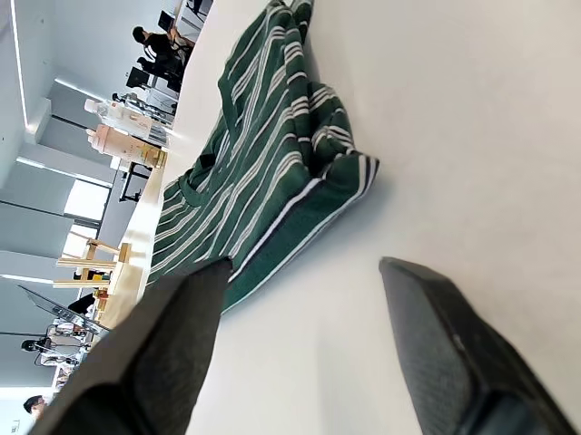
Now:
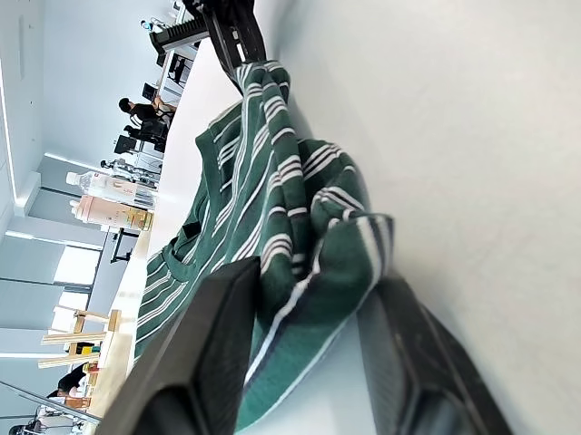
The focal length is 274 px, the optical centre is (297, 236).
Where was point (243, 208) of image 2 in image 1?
[254, 135]
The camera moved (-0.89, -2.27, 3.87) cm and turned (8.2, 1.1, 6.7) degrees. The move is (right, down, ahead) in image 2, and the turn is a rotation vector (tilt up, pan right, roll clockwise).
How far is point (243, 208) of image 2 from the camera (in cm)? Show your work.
Same point in image 1: (254, 135)
Lens distortion: small
Without the rotation = (254, 135) rotated by (-8.2, -1.1, -6.7) degrees = (242, 183)
Shift in y = 183 - 208 = -25 px
Pixels from centre = 183 - 236 = -53 px
Depth = (focal length × move down - pixels from centre × move ahead) / shift = (274 × (-2.27) - (-53) × 3.87) / (-25) = (-621.98 - (-205.11)) / (-25) = -416.87 / (-25) = 16.7 cm
